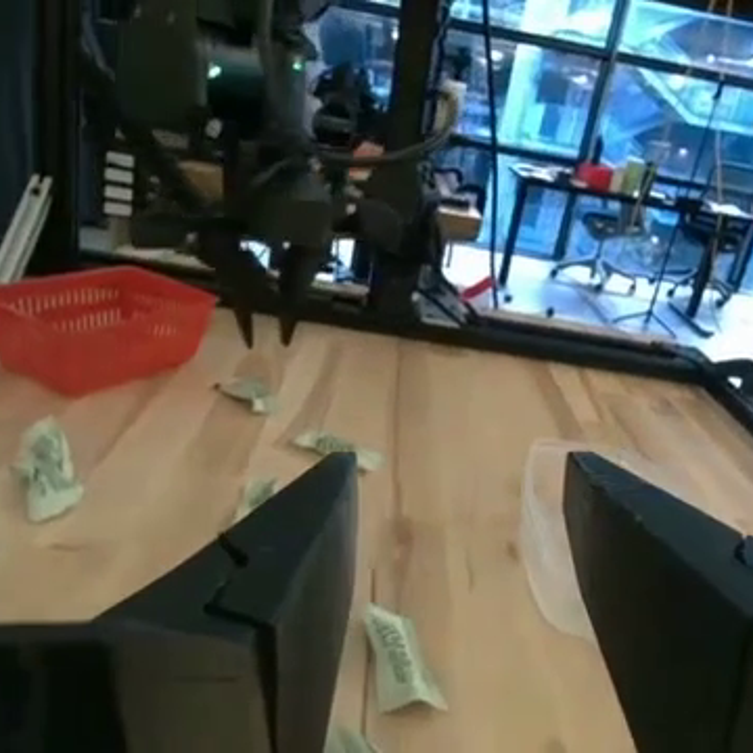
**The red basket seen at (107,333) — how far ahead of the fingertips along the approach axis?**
Something like 367 millimetres.

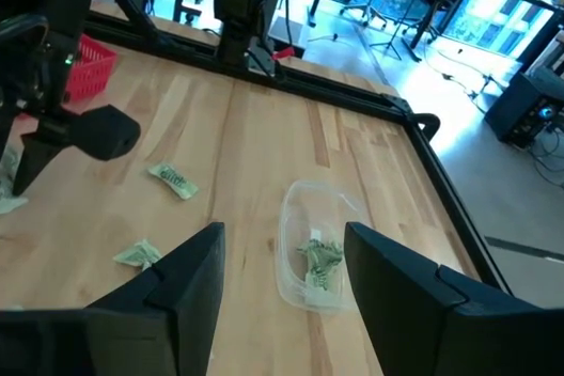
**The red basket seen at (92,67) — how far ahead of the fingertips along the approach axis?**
Something like 374 millimetres.

